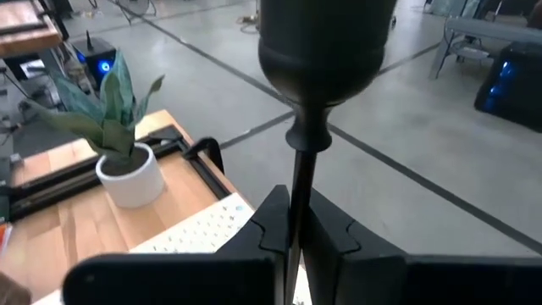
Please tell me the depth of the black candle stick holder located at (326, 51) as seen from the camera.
2.5 inches
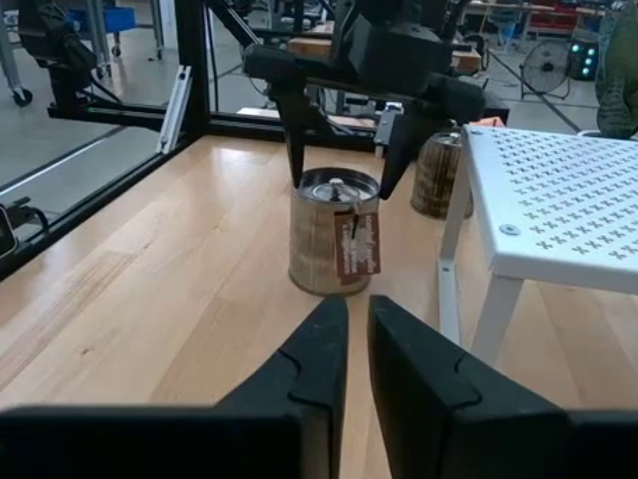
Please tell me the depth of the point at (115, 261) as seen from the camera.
16.8 inches
